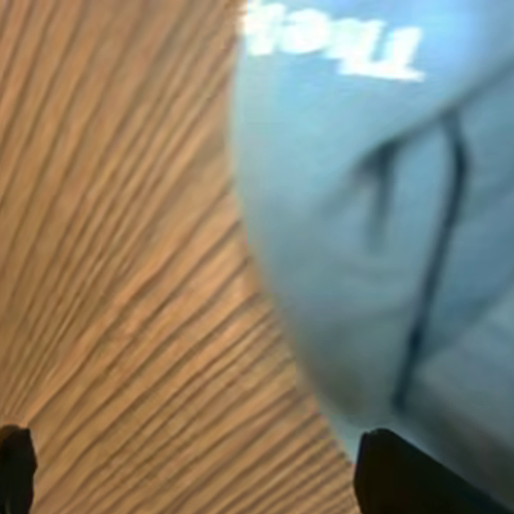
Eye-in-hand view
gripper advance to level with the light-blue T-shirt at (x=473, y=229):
5 cm.
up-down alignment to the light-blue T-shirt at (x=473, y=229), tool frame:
Up 3 cm.
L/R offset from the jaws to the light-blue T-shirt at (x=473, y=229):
Right 7 cm.
